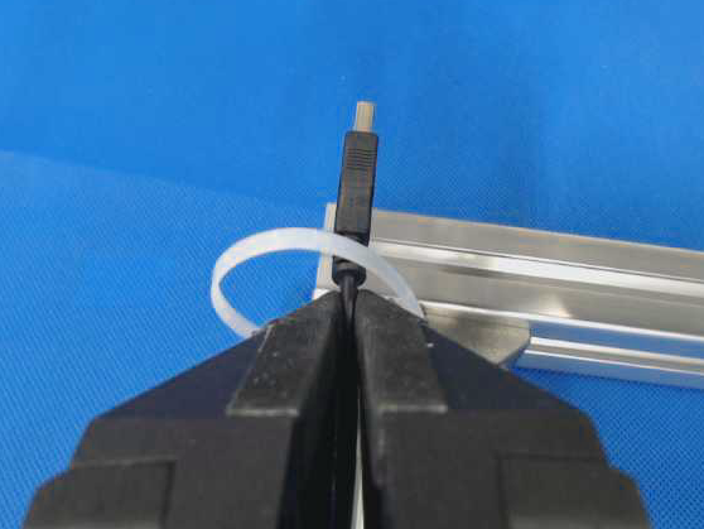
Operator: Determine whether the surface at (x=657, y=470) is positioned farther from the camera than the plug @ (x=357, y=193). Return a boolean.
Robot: True
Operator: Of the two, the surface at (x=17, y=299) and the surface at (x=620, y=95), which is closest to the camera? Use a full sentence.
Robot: Between the surface at (x=17, y=299) and the surface at (x=620, y=95), the one that comes first in depth is the surface at (x=17, y=299).
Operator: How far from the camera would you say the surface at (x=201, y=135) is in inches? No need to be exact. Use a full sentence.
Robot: The surface at (x=201, y=135) appears at a camera distance of 11 in.
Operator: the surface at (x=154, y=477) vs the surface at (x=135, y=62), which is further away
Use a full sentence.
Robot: Of the surface at (x=154, y=477) and the surface at (x=135, y=62), the more remote from the camera is the surface at (x=135, y=62).
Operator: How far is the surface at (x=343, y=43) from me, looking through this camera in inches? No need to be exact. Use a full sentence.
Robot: The surface at (x=343, y=43) appears at a camera distance of 12 in.
